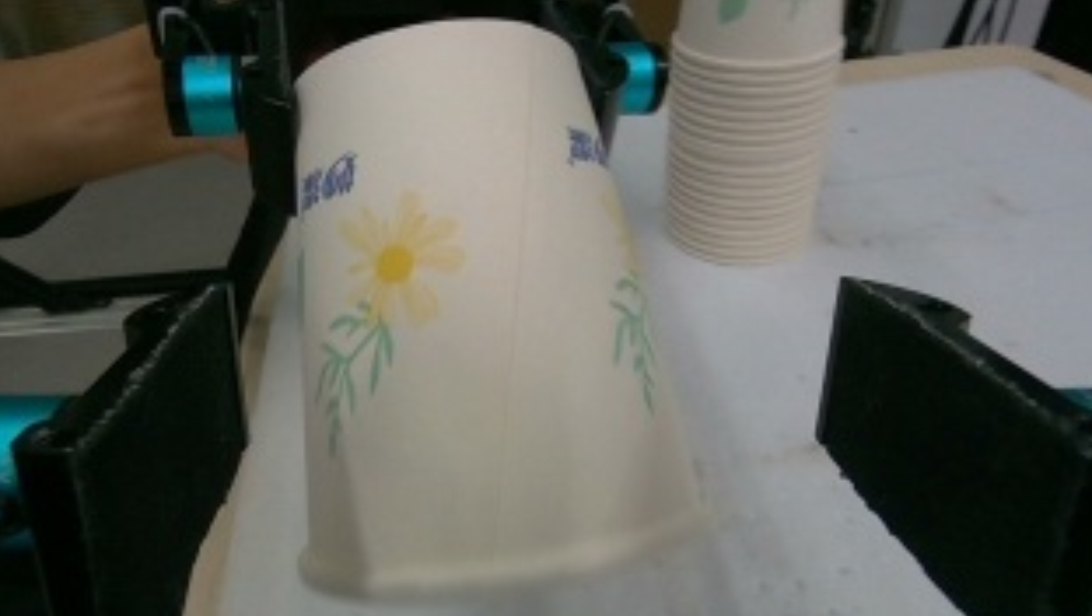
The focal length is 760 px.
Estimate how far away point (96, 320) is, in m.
1.313
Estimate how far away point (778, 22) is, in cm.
29.8
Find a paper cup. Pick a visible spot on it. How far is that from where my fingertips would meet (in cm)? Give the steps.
Where the fingertips would meet: at (510, 334), depth ≈ 11.2 cm
Paper cup: at (498, 474), depth ≈ 10.1 cm
Forward = object depth - fingertip depth = 10.1 - 11.2 = -1.1 cm
Right of the fingertips ≈ -0.2 cm
Down from the fingertips ≈ 1.8 cm
Distance = √(forward² + right² + down²) = √((-1.1)² + (-0.2)² + 1.8²) = 2.1 cm
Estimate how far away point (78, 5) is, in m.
2.093
